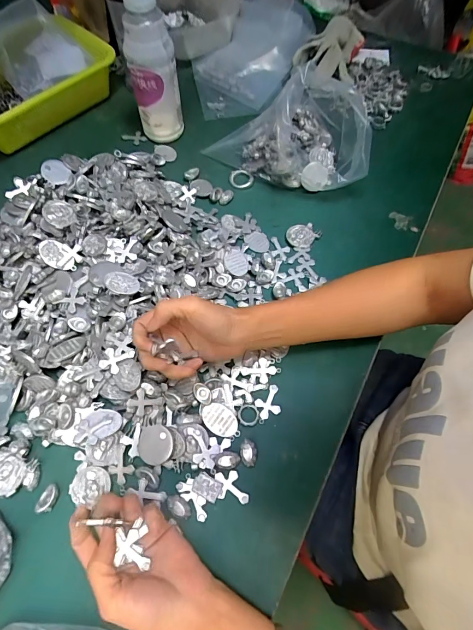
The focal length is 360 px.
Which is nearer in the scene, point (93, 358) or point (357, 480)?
point (93, 358)

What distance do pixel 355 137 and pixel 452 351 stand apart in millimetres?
375

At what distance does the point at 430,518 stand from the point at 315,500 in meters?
0.149

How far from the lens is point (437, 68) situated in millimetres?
681

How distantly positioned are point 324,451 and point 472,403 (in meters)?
0.176

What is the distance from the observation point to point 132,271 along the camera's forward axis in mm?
438

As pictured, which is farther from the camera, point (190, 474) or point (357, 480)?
point (357, 480)

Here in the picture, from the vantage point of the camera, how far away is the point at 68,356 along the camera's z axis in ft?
1.273

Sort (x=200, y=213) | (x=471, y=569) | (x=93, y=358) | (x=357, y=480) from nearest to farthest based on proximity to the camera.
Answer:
(x=471, y=569)
(x=93, y=358)
(x=357, y=480)
(x=200, y=213)

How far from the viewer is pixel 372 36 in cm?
69.7

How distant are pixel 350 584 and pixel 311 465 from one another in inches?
7.24

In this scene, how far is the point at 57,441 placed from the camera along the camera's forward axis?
37.0 cm

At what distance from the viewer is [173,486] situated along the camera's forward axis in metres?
0.363

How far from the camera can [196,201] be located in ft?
1.743

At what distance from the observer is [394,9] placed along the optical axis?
1220 millimetres

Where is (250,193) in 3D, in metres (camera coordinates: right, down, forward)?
(0.022, -0.186, 0.546)

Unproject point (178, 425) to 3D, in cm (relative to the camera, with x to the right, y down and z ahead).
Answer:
(-6.1, 11.7, 38.0)

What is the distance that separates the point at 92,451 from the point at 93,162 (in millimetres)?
390

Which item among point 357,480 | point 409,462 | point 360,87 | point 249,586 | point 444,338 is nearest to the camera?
point 409,462

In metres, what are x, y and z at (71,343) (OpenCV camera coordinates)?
(-0.185, 0.031, 0.400)

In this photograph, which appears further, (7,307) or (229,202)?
(229,202)

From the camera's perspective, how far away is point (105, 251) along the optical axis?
0.441 meters

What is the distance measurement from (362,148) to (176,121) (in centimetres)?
29.8
